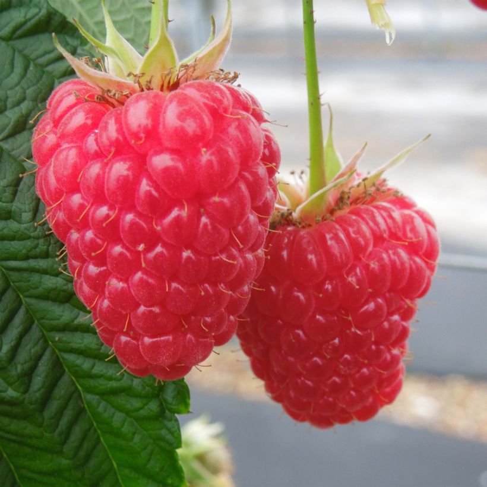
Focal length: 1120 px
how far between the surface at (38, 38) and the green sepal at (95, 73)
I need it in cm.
2 centimetres
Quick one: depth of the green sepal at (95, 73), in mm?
100 millimetres
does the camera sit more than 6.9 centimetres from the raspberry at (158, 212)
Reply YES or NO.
YES
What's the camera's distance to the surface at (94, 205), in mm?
100 millimetres
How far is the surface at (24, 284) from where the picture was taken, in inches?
4 inches
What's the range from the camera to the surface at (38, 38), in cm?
11 centimetres
